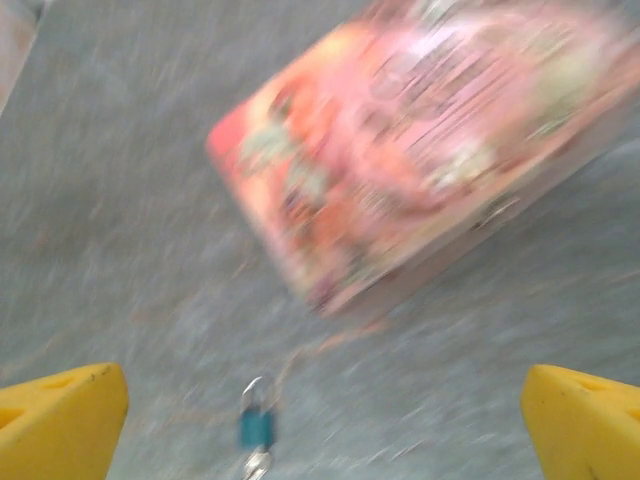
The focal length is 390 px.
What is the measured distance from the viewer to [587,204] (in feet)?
0.91

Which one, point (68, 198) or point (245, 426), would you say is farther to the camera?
point (68, 198)

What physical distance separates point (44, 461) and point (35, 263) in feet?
1.50

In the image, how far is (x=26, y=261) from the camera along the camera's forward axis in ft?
1.45

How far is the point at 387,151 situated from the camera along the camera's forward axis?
24.6 cm

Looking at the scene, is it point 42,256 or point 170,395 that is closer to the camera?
point 170,395

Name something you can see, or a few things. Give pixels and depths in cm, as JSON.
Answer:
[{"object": "padlock", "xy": [257, 424], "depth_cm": 29.6}, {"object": "silvery key", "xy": [255, 463], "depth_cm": 28.8}]

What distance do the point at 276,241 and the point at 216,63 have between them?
30.7cm

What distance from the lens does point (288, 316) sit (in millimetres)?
320

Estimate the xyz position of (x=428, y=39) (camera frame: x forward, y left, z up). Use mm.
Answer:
(266, -71, 135)

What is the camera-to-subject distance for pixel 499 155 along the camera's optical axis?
222 mm

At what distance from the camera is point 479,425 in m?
0.25

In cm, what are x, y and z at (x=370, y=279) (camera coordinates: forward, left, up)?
(22.1, -2.6, -2.4)

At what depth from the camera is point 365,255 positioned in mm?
227

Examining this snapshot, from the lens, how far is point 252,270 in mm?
345

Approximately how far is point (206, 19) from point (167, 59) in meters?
0.07

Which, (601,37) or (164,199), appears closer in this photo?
(601,37)

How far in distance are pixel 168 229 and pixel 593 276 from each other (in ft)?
1.19
